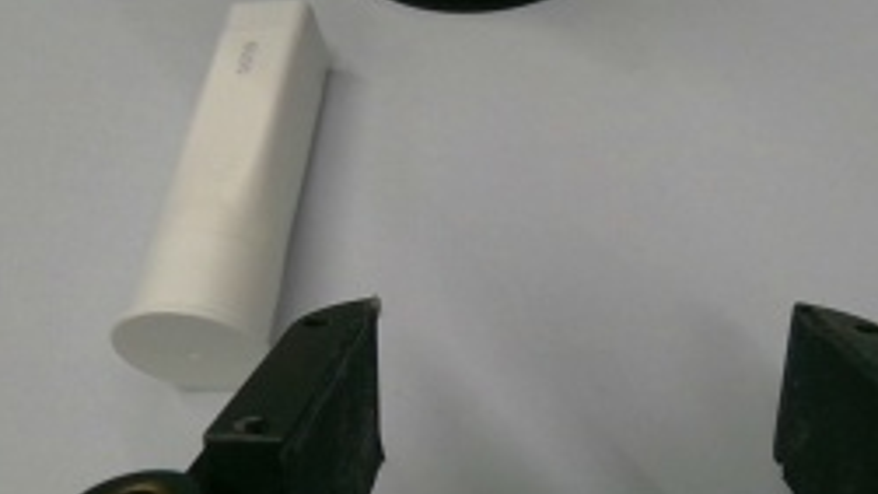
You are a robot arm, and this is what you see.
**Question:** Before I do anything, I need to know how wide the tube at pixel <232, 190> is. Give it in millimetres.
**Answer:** Around 23mm, I'd say.

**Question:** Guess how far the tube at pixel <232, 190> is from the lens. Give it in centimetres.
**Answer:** Maybe 14cm.

